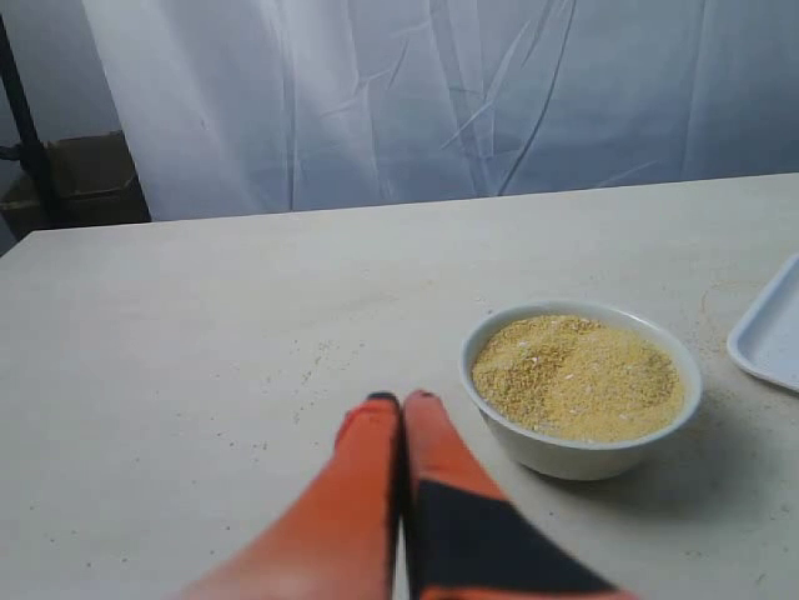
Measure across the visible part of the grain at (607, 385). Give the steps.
True size ≈ 10.9 cm
Opposite edges: (479, 356), (682, 403)
Size in pixels = √((682 − 479)² + (403 − 356)²) = 208 px
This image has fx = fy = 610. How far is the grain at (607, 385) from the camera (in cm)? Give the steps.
Depth = focal length × true size / size in pixels = 610 × 10.9 / 208 = 32.0 cm
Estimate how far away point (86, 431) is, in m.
0.412
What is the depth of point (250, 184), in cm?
80.5
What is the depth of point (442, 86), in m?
0.753
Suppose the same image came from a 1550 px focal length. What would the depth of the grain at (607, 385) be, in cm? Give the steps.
Depth = focal length × true size / size in pixels = 1550 × 10.9 / 208 = 81.2 cm
